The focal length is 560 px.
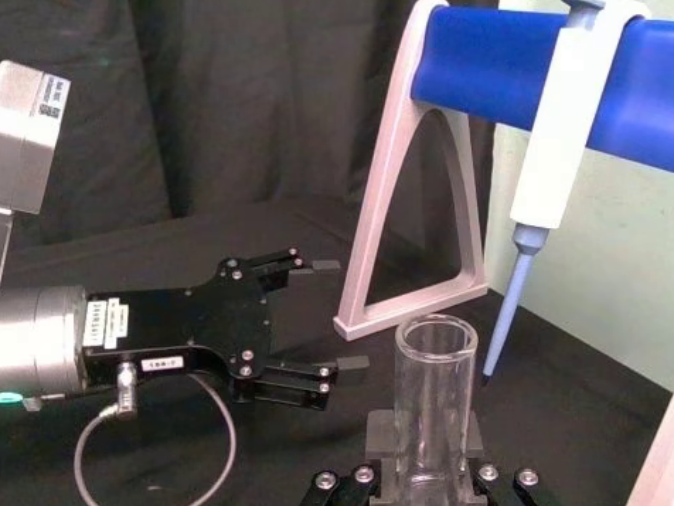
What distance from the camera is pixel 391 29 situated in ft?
2.450

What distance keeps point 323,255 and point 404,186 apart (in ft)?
0.900

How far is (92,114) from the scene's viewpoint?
63.8cm

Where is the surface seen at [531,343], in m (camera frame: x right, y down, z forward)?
(0.175, 0.081, 0.488)

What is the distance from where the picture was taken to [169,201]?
2.404 feet

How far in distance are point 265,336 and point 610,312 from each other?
2.220ft

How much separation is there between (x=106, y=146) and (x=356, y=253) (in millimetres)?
349

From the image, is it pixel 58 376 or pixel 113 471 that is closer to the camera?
pixel 58 376

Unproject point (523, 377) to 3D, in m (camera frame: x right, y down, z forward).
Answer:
(0.153, 0.103, 0.448)

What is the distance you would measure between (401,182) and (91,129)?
1.428ft

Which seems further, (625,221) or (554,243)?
(554,243)

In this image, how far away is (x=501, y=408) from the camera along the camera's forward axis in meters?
0.418

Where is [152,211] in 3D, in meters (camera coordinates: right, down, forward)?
(-0.230, -0.051, 0.715)

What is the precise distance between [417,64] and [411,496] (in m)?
0.344

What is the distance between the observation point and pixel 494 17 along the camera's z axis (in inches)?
14.04

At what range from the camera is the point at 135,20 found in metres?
0.628

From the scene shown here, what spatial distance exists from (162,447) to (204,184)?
431mm

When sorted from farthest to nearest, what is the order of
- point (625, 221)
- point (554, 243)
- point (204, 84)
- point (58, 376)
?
point (554, 243)
point (625, 221)
point (204, 84)
point (58, 376)

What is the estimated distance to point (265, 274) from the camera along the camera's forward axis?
35.2 centimetres

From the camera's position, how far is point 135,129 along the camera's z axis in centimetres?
66.7

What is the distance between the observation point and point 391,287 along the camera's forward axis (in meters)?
0.580

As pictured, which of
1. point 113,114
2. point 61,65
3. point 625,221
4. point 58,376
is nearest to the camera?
point 58,376

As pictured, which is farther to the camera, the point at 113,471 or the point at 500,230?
the point at 500,230
